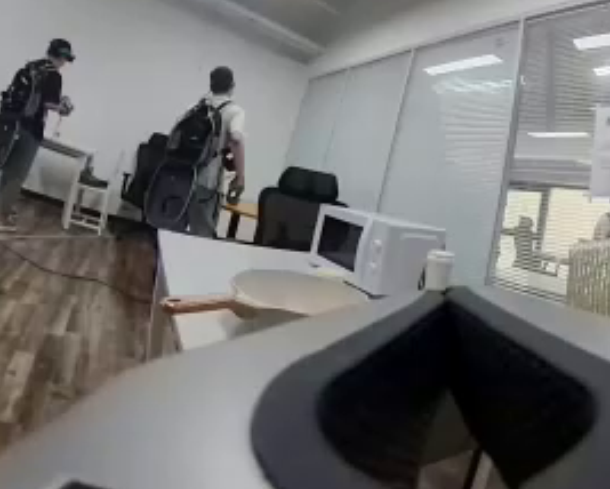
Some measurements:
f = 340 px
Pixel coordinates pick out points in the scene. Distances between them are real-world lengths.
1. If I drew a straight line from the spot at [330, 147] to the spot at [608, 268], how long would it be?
3.37 m
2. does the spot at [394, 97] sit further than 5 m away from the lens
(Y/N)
N
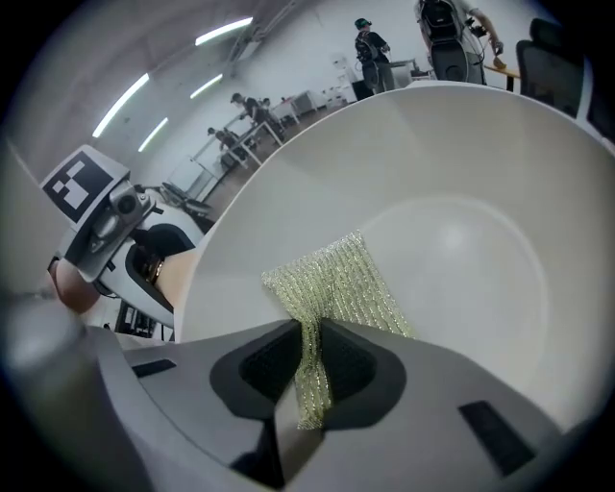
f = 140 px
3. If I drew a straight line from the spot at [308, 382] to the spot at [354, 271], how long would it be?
0.11 m
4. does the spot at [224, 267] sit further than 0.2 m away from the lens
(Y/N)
N
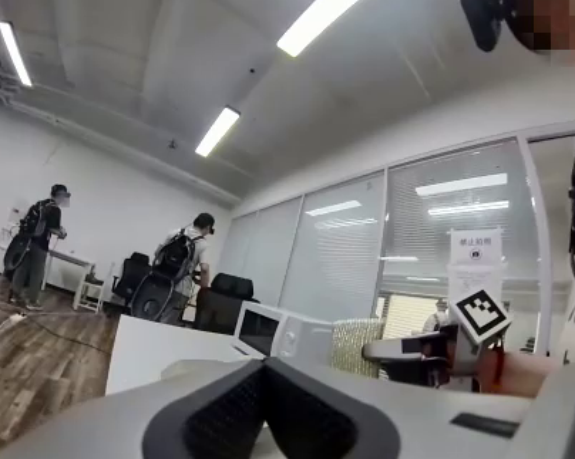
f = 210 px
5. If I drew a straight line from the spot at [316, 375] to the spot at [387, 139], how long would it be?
2.47 m
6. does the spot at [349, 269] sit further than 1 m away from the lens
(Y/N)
Y
